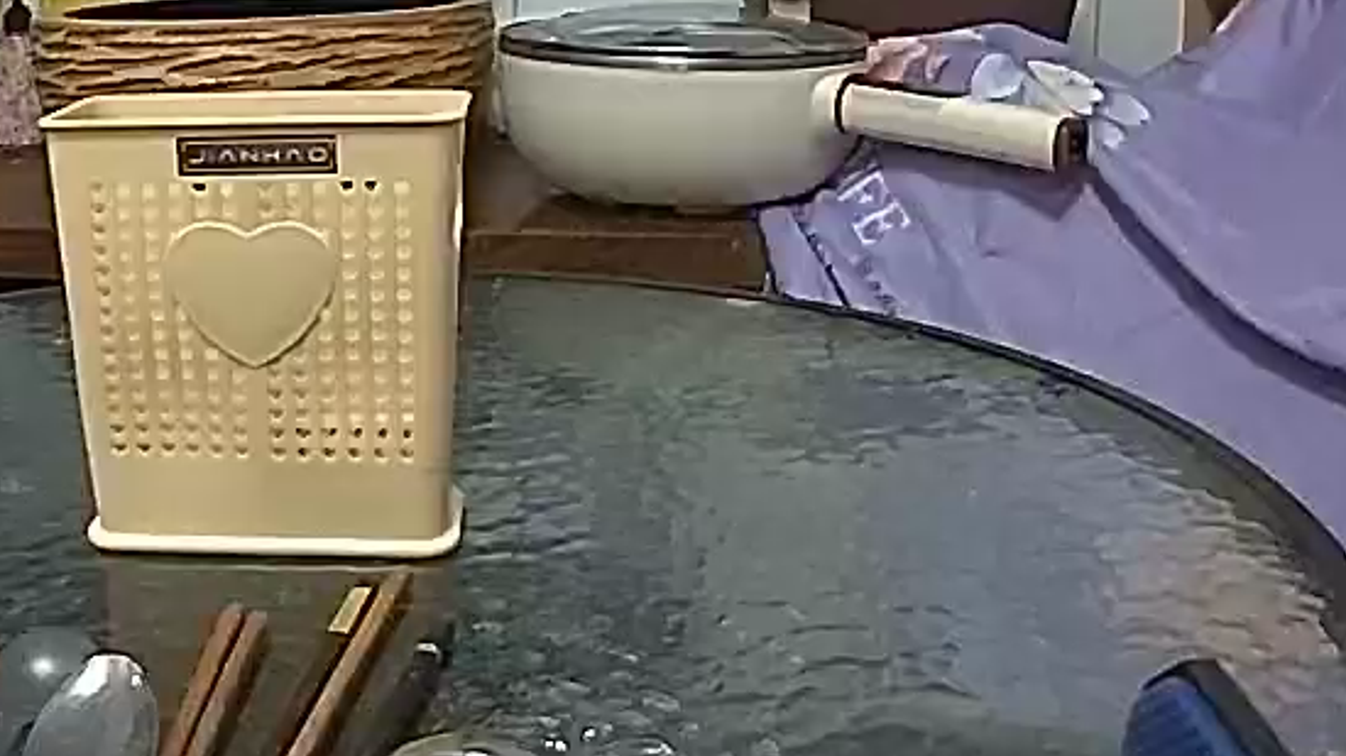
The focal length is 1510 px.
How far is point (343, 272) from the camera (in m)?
0.49
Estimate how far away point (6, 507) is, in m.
0.56
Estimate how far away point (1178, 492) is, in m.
0.56
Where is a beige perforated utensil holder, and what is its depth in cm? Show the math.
Location: (260, 253)
Edge pixels: (74, 325), (453, 325)
Apparent size = 453 − 74 = 379 px
Real size ≈ 13.1 cm
Depth = focal length × real size / apparent size = 1510 × 13.1 / 379 = 52.2 cm
